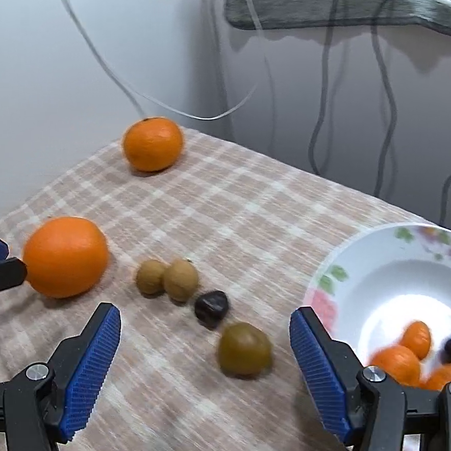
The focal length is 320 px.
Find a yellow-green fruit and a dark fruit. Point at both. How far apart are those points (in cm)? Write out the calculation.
Yellow-green fruit: pixel (244, 348), depth: about 17.2 cm
Dark fruit: pixel (213, 304), depth: about 20.6 cm
Offset across the image: about 2.5 cm
Depth offset = 20.6 - 17.2 = 3.4 cm
Distance = sqrt(offset across the image^2 + depth offset^2) = sqrt(2.5^2 + 3.4^2) = 4.2 cm
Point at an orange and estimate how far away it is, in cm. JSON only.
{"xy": [66, 256], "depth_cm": 22.2}
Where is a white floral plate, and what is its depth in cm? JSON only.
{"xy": [389, 277], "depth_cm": 19.5}
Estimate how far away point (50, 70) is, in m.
0.331
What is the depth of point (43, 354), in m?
0.210
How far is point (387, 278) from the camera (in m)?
0.195
